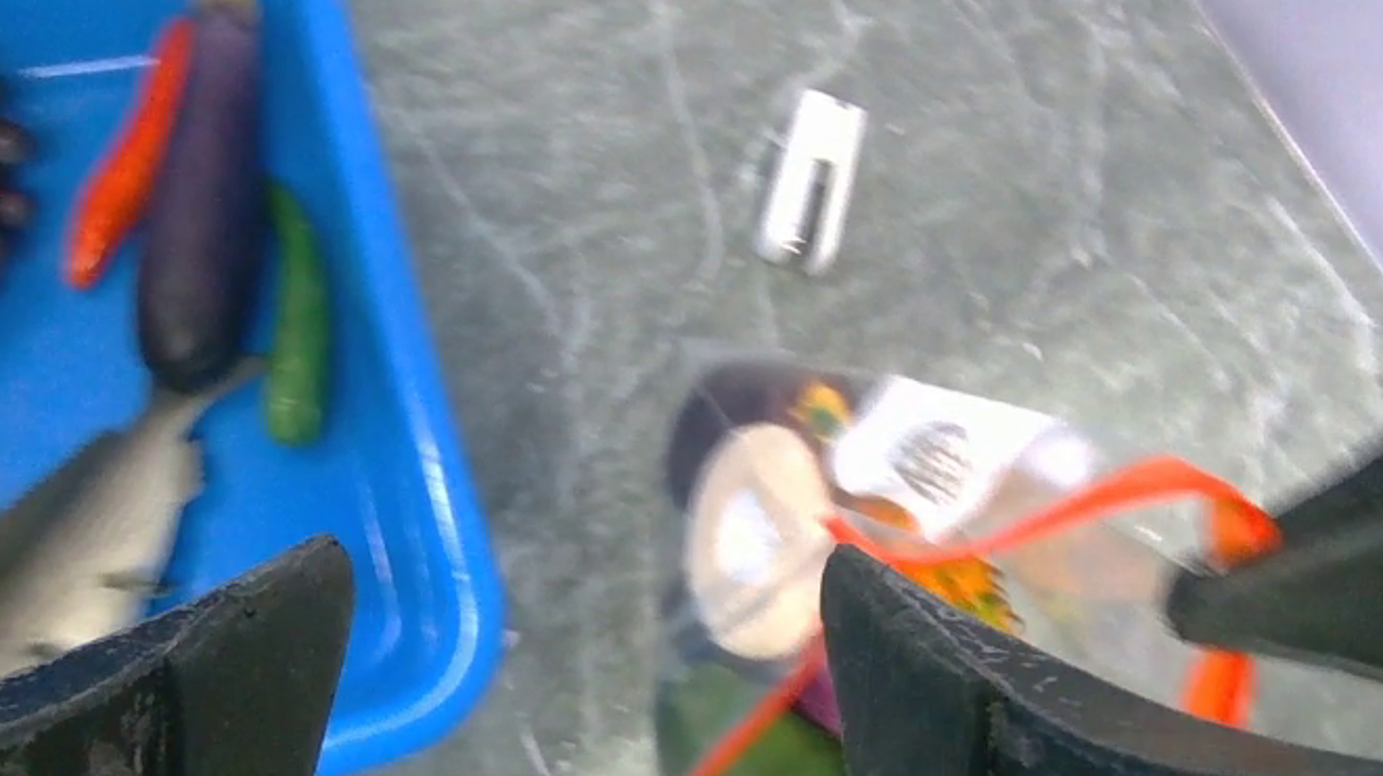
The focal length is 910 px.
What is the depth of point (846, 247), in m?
0.501
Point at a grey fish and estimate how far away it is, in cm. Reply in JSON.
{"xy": [78, 546], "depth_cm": 35.3}
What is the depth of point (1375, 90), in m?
0.581
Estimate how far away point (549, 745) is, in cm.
39.7
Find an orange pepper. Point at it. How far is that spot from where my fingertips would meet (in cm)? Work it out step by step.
Where the fingertips would meet: pixel (584, 555), depth ≈ 14.9 cm
Orange pepper: pixel (116, 193), depth ≈ 40.8 cm
Forward = object depth - fingertip depth = 40.8 - 14.9 = 25.9 cm
Right of the fingertips ≈ -22.4 cm
Down from the fingertips ≈ -13.4 cm
Straight-line distance = √(forward² + right² + down²) = √(25.9² + (-22.4)² + (-13.4)²) = 36.8 cm
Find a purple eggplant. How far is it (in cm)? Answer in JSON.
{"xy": [208, 203], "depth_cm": 38.5}
